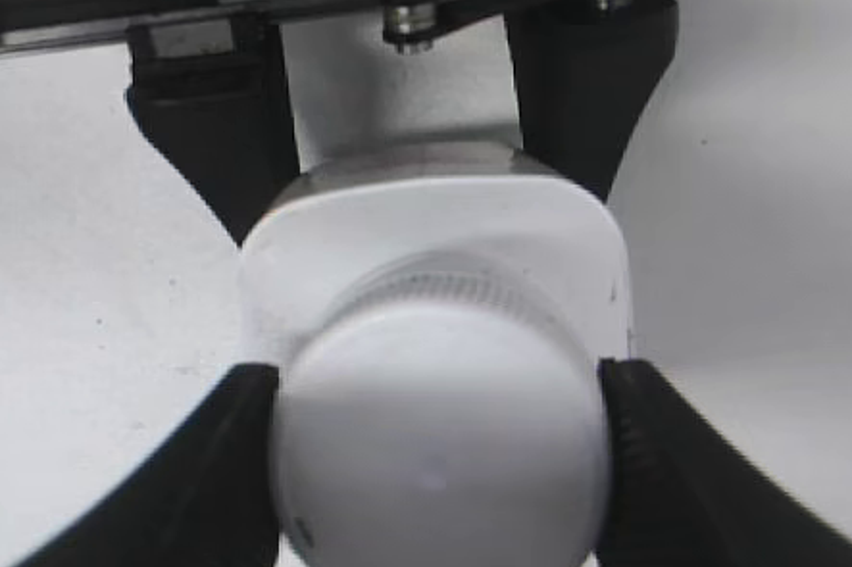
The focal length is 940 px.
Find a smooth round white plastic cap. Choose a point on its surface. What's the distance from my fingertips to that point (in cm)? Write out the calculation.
Where the fingertips would meet: pixel (441, 433), depth ≈ 12.1 cm
Smooth round white plastic cap: pixel (439, 443), depth ≈ 10.3 cm
Ahead = object depth − fingertip depth = 10.3 − 12.1 = -1.8 cm
Right of the fingertips ≈ 0.0 cm
Down from the fingertips ≈ -0.3 cm
Straight-line distance = √(ahead² + right² + down²) = √((-1.8)² + 0.0² + (-0.3)²) = 1.8 cm
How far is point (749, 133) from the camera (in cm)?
22.6
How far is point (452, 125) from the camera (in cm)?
22.7
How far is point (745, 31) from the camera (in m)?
0.223
